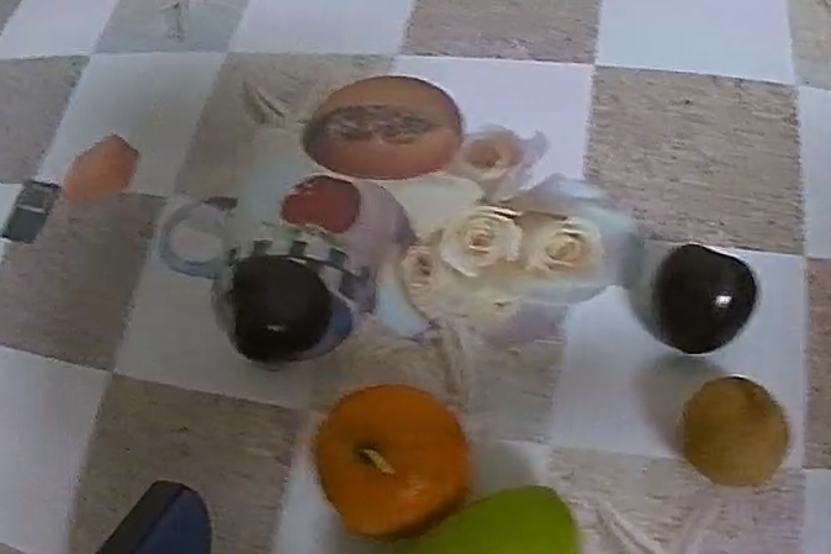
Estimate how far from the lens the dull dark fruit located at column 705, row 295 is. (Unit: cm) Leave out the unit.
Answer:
18.3
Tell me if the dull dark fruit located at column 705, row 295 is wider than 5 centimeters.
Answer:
no
